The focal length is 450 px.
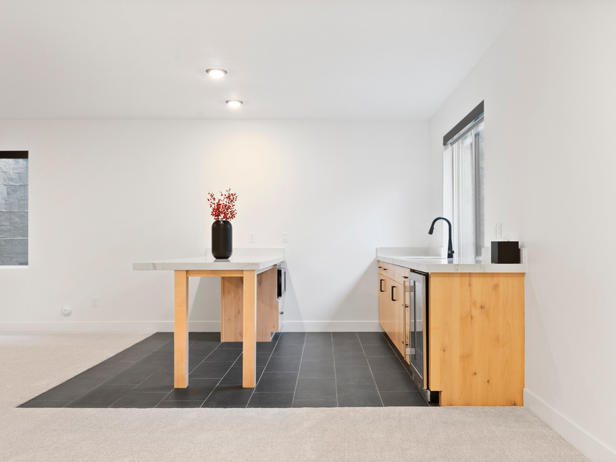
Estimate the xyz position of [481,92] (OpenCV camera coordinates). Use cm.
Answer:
(128, -101, 326)

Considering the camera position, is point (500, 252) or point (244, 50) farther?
point (244, 50)

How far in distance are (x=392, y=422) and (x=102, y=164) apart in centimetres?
421

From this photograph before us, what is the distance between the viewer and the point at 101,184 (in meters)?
5.01

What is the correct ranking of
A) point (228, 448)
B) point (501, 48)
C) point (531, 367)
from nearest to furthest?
1. point (228, 448)
2. point (531, 367)
3. point (501, 48)

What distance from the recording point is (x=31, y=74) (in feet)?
12.0

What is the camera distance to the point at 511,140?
2.74 m

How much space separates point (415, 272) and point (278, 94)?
7.07ft

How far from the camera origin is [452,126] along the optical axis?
158 inches

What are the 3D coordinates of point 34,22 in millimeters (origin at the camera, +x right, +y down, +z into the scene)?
(-1670, -1274, 2765)

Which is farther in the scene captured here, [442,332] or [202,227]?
[202,227]

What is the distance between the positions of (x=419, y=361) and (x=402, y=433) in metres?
0.64

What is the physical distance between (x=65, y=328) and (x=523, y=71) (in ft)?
16.3

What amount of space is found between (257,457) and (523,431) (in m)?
1.30

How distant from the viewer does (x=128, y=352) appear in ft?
13.1

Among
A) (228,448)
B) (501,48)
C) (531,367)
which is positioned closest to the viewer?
(228,448)

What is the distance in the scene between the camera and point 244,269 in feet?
9.31

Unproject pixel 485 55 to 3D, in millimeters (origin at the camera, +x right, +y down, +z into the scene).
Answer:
(1261, -1251, 3159)

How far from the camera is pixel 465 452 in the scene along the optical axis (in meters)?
1.97

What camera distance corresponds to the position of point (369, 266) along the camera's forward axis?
16.1 feet

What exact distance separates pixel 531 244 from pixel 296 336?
275 cm

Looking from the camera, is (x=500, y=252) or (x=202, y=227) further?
(x=202, y=227)

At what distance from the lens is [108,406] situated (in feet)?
8.55
